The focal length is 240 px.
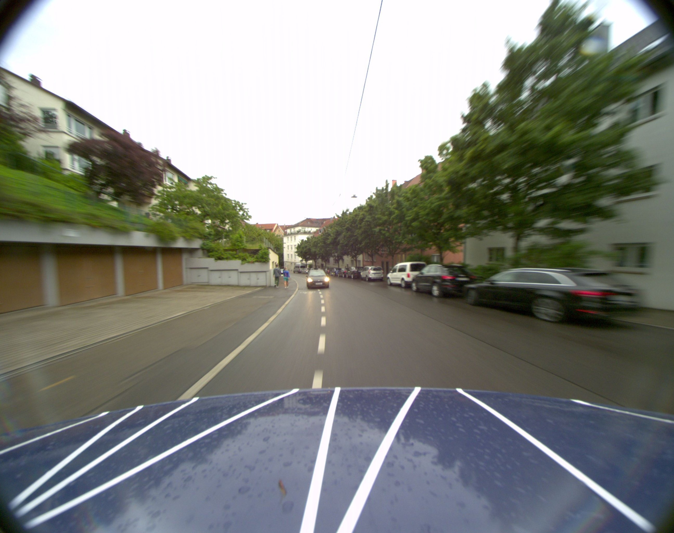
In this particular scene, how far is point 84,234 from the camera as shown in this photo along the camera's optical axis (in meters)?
8.53

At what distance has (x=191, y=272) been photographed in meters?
17.2

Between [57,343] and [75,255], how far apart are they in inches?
243

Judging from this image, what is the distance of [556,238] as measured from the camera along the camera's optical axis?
8218 mm

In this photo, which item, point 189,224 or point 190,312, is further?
point 189,224

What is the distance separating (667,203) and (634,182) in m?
3.06

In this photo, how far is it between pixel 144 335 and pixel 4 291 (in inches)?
210

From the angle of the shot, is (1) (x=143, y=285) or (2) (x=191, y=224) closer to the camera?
(1) (x=143, y=285)

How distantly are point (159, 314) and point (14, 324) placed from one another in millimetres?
3211

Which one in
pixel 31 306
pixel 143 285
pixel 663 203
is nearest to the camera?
pixel 31 306

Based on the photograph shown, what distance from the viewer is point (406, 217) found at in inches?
631

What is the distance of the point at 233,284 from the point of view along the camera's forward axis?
1803 centimetres

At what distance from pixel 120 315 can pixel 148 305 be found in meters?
2.17

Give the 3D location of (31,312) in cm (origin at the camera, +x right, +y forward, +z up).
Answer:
(-989, 764, -139)

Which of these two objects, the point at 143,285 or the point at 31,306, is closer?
the point at 31,306

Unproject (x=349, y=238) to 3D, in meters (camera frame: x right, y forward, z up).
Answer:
(1.52, 33.21, 4.30)

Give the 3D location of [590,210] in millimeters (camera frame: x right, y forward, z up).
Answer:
(8132, 7621, 1871)

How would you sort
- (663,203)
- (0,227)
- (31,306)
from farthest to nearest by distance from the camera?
(663,203), (31,306), (0,227)

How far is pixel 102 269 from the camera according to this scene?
10289mm

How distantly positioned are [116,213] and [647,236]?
78.4 ft

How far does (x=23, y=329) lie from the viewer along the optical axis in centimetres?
616

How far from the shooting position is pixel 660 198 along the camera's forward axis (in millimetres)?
8547

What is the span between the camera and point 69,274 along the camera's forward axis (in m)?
8.86
